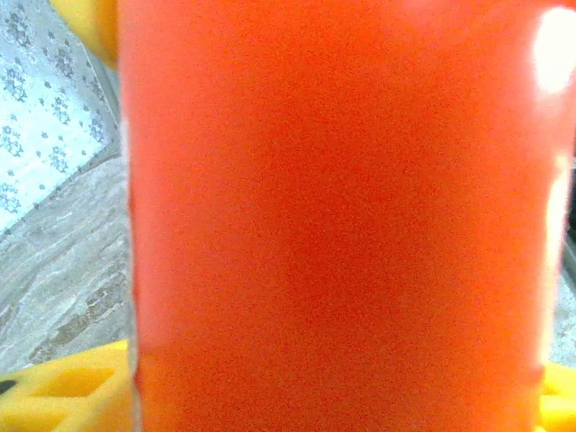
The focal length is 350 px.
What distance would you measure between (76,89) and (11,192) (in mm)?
234

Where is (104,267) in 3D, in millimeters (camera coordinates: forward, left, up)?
(433, 231, -63)

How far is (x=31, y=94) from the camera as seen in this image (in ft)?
1.856

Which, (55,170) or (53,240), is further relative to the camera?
(55,170)

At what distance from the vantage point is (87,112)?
26.81 inches

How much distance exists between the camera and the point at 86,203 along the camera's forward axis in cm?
55.5

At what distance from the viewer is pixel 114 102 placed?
74.3 centimetres

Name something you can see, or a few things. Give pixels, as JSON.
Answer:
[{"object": "bottle", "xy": [343, 216]}]

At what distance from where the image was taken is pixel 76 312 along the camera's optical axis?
38.0cm

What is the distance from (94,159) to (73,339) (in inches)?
17.01

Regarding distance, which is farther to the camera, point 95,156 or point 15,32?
point 95,156

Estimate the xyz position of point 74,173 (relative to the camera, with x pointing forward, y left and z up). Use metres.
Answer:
(0.643, 0.401, 0.080)

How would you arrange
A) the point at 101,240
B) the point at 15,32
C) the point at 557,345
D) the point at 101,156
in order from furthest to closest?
the point at 101,156, the point at 15,32, the point at 101,240, the point at 557,345

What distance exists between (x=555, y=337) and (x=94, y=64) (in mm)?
837

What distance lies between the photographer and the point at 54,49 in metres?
0.605

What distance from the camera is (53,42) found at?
60.5 centimetres

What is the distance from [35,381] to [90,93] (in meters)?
0.763

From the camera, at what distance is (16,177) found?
540mm
